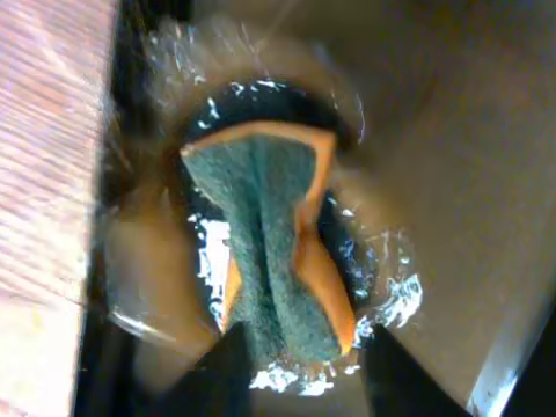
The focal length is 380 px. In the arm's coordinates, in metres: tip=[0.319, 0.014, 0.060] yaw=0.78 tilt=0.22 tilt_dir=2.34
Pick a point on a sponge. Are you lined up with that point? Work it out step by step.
Sponge: pixel (265, 220)
Where the gripper would land: (305, 249)
Offset right in the picture: about -0.013 m
Offset up in the picture: about 0.024 m
Picture right, in the arm's axes = (cos(yaw), sin(yaw)) = (cos(0.78), sin(0.78)) = (0.711, 0.703)
Picture up, in the arm's axes = (-sin(yaw), cos(yaw)) = (-0.703, 0.711)
Move = offset right * picture right + offset up * picture up = -0.013 * (0.711, 0.703) + 0.024 * (-0.703, 0.711) = (-0.026, 0.008) m
Target = tip + move = (0.319, 0.014) + (-0.026, 0.008) = (0.293, 0.022) m
Length of the move = sqrt((-0.026)^2 + 0.008^2) = 0.027 m
Lined up (within 0.02 m)? 0.027 >= 0.02, so no
